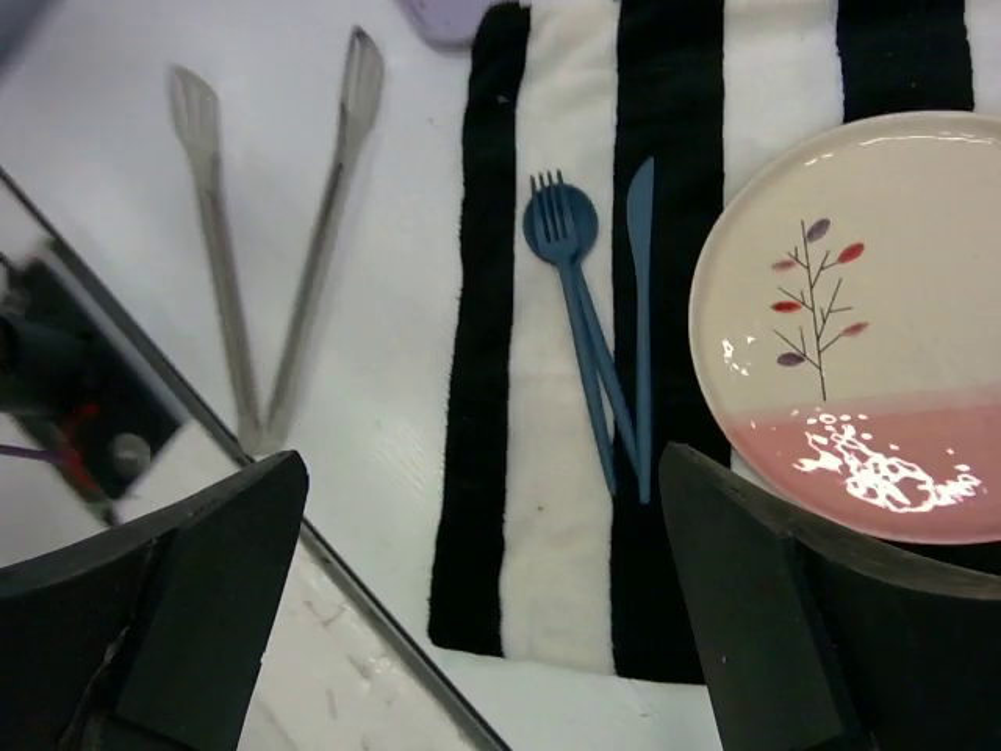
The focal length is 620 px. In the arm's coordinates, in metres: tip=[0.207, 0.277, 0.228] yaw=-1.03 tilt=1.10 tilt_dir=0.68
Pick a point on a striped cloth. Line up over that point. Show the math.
Striped cloth: pixel (554, 571)
Going straight down, the gripper lands at: (595, 484)
Gap right in the image ≈ -0.025 m
Gap up in the image ≈ -0.046 m
Image right, in the arm's axes = (cos(yaw), sin(yaw)) = (cos(-1.03), sin(-1.03)) = (0.515, -0.857)
Image up, in the arm's axes = (-sin(yaw), cos(yaw)) = (0.857, 0.515)
Move = gap right * image right + gap up * image up = -0.025 * (0.515, -0.857) + (-0.046) * (0.857, 0.515) = (-0.052, -0.002) m
Goal = tip + move = (0.207, 0.277) + (-0.052, -0.002) = (0.155, 0.275) m
Length of the move = sqrt((-0.052)^2 + (-0.002)^2) = 0.052 m
Lined up already (within 0.02 m)? 0.052 >= 0.02, so no
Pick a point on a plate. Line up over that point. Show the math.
Plate: pixel (846, 319)
Going straight down, the gripper lands at: (595, 484)
Gap right in the image ≈ 0.127 m
Gap up in the image ≈ 0.076 m
Image right, in the arm's axes = (cos(yaw), sin(yaw)) = (cos(-1.03), sin(-1.03)) = (0.515, -0.857)
Image up, in the arm's axes = (-sin(yaw), cos(yaw)) = (0.857, 0.515)
Move = gap right * image right + gap up * image up = 0.127 * (0.515, -0.857) + 0.076 * (0.857, 0.515) = (0.131, -0.070) m
Goal = tip + move = (0.207, 0.277) + (0.131, -0.070) = (0.338, 0.207) m
Length of the move = sqrt(0.131^2 + (-0.070)^2) = 0.149 m
Lined up already (within 0.02 m)? 0.149 >= 0.02, so no
